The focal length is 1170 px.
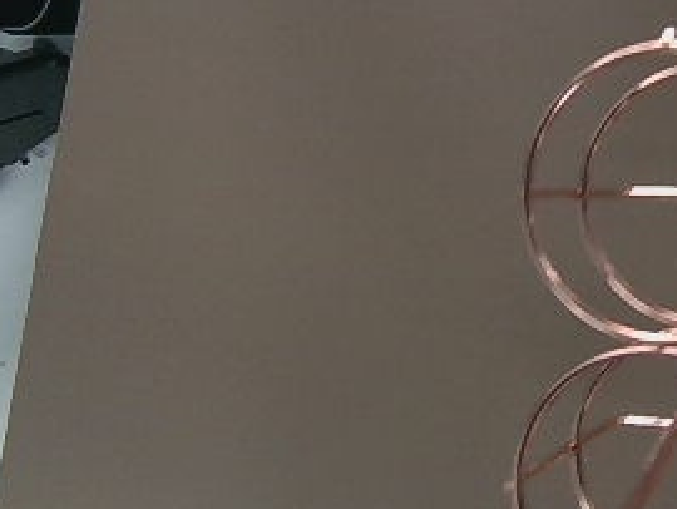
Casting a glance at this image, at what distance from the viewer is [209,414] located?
0.66 meters

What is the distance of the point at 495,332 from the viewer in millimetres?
598

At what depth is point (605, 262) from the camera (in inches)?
22.47

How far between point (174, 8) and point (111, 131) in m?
0.08

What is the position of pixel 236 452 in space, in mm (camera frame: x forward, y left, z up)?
(657, 54, -108)

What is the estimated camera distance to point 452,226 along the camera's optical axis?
60.6cm

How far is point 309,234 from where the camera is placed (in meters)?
0.64

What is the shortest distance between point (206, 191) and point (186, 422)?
0.420ft

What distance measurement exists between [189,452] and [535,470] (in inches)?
7.80

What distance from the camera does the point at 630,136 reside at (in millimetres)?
569

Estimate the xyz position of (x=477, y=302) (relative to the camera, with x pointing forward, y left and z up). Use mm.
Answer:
(601, -72, -25)

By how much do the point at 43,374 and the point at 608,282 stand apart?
33.3 centimetres

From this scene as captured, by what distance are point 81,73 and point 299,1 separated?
0.14m

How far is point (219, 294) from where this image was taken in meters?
0.66

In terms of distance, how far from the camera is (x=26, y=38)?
826 millimetres

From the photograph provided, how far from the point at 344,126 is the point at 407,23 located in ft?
0.21

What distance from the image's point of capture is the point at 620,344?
0.57 metres

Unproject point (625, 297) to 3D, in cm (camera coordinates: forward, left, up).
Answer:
(56.6, -14.1, -2.1)
